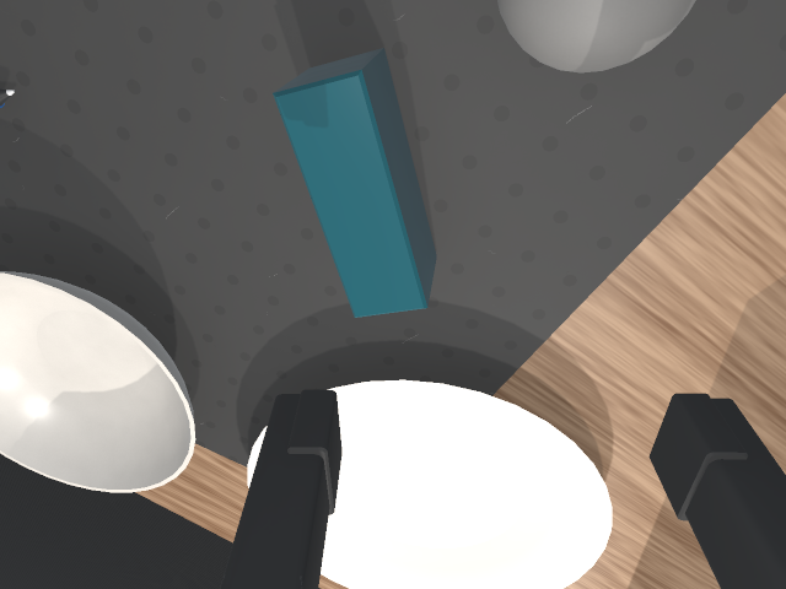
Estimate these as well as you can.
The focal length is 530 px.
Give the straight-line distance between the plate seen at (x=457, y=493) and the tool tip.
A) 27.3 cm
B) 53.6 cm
A
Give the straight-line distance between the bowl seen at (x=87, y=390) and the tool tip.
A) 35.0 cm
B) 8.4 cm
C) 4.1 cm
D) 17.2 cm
A
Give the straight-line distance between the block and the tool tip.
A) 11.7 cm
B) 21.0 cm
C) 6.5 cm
A
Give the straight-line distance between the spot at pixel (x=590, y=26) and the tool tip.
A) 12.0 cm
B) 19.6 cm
A
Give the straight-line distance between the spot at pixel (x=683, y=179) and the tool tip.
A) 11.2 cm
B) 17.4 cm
B
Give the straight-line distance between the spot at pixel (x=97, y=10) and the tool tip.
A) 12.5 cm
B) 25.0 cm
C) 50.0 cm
B
